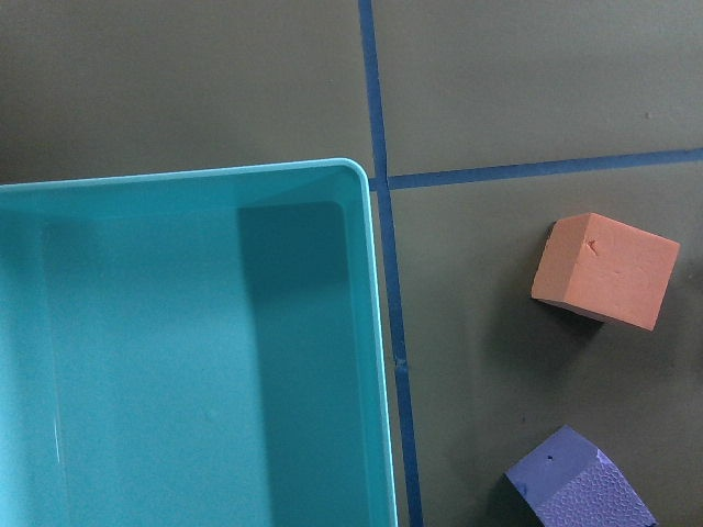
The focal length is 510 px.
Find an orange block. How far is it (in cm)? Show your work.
Position in the image: (604, 269)
Edges: (589, 317), (620, 223)
Size in the image = sqrt((620 - 589)^2 + (317 - 223)^2) = 99 px
Actual size: about 6.4 cm
Depth = focal length * actual size / size in the image = 510 * 6.4 / 99 = 33.0 cm
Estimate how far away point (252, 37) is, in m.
0.378
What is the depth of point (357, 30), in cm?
38.1
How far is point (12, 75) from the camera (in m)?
0.372
